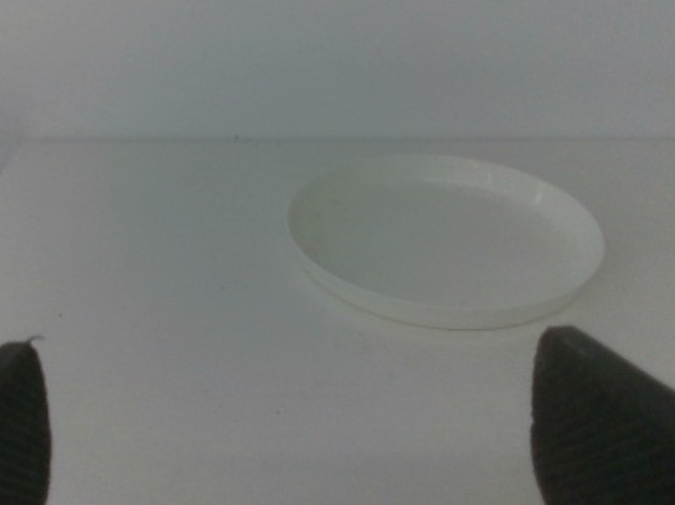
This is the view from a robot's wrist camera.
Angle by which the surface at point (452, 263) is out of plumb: 90°
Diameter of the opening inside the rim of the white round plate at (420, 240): 176 millimeters
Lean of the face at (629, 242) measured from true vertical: 90°
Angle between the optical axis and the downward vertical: 59°
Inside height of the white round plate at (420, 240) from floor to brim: 17 millimeters
